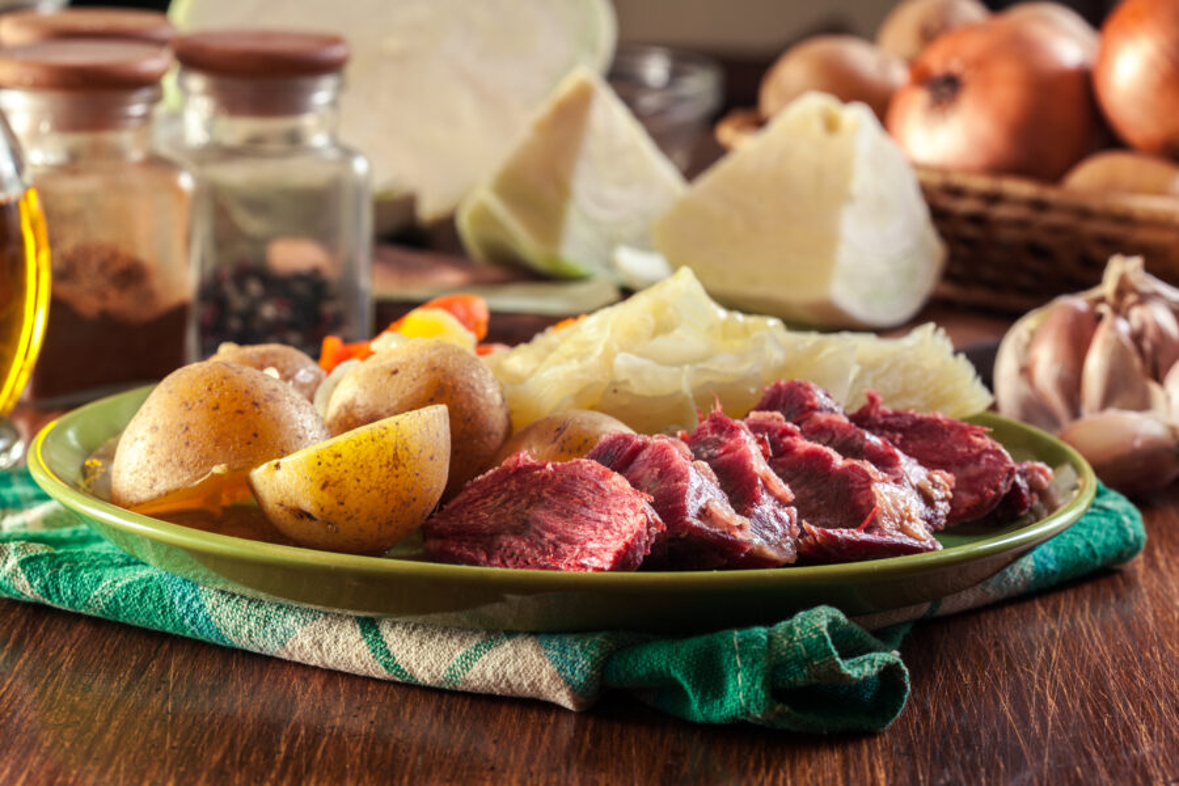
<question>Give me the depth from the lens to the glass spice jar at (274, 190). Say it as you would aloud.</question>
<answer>eighty-two centimetres</answer>
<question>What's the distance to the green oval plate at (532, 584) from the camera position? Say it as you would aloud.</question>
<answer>fifty centimetres</answer>
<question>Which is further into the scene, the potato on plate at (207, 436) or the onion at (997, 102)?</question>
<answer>the onion</answer>
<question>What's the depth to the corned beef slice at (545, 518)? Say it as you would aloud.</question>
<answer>fifty-two centimetres</answer>
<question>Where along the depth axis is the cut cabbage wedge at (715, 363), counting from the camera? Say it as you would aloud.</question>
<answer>sixty-one centimetres</answer>
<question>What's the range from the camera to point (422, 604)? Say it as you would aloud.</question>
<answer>fifty-one centimetres</answer>
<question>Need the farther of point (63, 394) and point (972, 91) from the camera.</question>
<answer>point (972, 91)</answer>
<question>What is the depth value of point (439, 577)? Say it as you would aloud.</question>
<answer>fifty centimetres</answer>
